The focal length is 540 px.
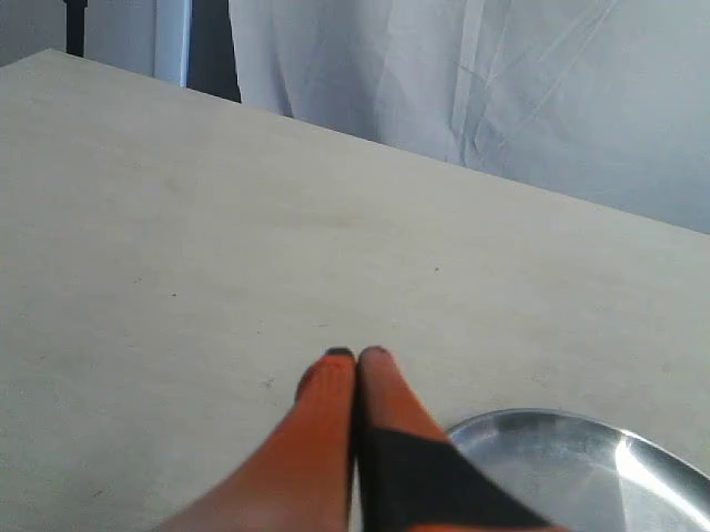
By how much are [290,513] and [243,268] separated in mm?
342

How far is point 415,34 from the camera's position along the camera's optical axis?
697mm

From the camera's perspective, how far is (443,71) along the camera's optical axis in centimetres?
71.7

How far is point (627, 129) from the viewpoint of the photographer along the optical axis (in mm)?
721

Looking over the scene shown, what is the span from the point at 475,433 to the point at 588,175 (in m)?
0.562

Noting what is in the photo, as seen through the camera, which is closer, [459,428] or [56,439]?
[56,439]

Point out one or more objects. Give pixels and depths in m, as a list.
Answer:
- plate (576, 454): 0.323 m

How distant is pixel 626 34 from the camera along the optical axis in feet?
2.176

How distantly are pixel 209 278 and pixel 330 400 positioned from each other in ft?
0.993

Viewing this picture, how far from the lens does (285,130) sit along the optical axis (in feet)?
1.978

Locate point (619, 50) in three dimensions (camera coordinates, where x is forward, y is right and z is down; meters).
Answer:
(0.673, 0.325, -0.233)

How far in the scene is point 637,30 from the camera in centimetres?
65.9

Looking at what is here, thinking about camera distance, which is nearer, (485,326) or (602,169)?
(485,326)

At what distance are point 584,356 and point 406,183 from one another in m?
0.247

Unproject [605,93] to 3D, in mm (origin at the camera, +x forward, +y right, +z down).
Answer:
(703, 321, -188)

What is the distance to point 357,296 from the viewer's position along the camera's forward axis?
1.315ft

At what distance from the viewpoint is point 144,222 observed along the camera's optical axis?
1.349 ft

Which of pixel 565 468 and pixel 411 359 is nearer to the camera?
pixel 565 468
